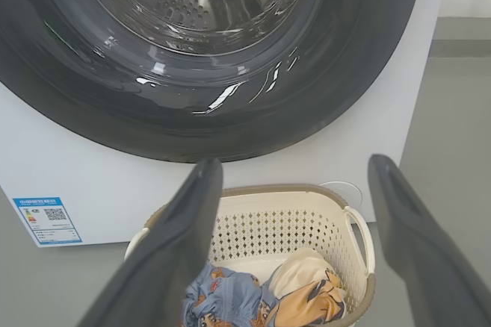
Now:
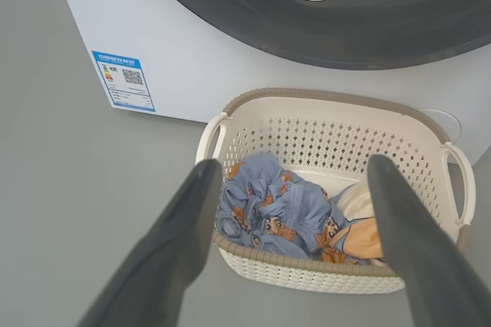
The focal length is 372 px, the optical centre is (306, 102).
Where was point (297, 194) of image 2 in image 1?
[229, 287]
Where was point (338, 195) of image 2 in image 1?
[270, 278]
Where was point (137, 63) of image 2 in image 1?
[57, 200]
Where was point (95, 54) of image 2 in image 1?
[16, 200]
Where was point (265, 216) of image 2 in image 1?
[199, 316]
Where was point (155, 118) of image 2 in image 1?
[82, 248]
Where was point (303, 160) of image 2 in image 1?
[230, 254]
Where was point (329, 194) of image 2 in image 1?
[260, 279]
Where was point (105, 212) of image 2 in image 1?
out of view
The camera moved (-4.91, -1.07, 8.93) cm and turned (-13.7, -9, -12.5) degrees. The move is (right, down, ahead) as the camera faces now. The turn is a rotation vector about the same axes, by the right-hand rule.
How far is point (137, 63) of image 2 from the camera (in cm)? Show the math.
Same point in image 1: (57, 200)
Lens distortion: small
Without the rotation = (57, 200) rotated by (13.7, 9, 12.5) degrees = (133, 61)
Disparity in x = 133 - 137 = -4 px, too small to triangulate
Depth ≈ 48.3 cm
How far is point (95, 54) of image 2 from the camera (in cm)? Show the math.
Same point in image 1: (16, 200)
Lens distortion: too large to triangulate
Depth ≈ 48.0 cm
